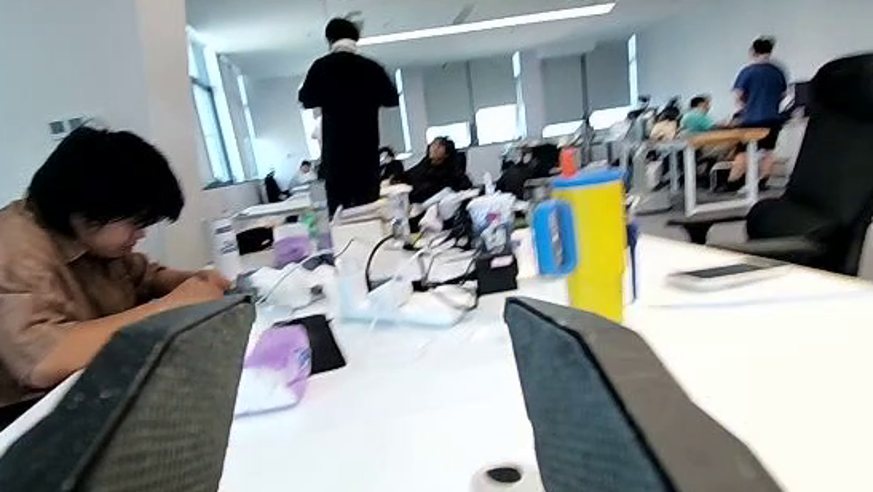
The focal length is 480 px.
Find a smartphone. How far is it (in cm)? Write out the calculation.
Location: (706, 280)
Edges: (671, 285), (785, 266)
Size in the image = √((785 - 671)² + (285 - 266)²) = 116 px
Real size ≈ 17.4 cm
Depth = focal length × real size / size in the image = 480 × 17.4 / 116 = 72.0 cm
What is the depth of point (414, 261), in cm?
116.1
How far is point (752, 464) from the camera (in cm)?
5.3
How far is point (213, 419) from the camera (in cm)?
8.0
